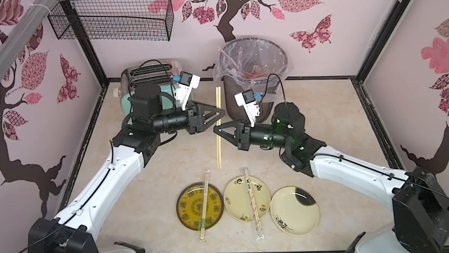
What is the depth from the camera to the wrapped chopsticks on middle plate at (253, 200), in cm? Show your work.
Opposite edges: (245, 168), (261, 231)
True size ≈ 19.9 cm
Size in the image = √((261 - 245)² + (231 - 168)²) = 65 px
Focal length ≈ 270 px
Distance = focal length × true size / size in the image = 270 × 19.9 / 65 = 82.7 cm
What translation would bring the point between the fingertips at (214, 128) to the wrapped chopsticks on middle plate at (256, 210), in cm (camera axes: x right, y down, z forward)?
12.8, 26.4, 12.1
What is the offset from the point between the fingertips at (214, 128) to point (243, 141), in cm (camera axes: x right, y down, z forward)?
7.5, 2.7, -6.1
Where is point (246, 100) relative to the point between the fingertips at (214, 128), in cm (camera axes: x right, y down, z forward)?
8.3, -7.5, -4.7
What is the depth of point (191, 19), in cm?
105.0
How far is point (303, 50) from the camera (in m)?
1.19
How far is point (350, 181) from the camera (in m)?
0.54
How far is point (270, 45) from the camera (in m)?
0.98
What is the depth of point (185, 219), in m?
0.84
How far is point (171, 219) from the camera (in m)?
0.85
